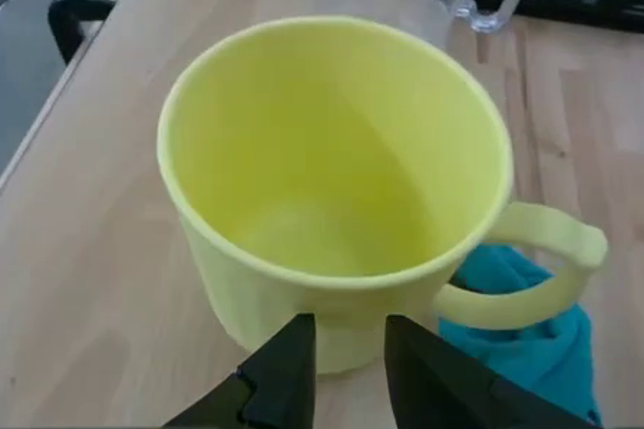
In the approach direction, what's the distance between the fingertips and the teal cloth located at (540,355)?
5.2 inches

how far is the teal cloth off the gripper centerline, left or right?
4.7 inches to the right

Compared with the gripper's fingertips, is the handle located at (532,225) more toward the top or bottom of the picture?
top

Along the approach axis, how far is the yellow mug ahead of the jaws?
2.6 inches

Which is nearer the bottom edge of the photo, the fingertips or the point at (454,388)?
the point at (454,388)

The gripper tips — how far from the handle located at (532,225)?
2.2 inches

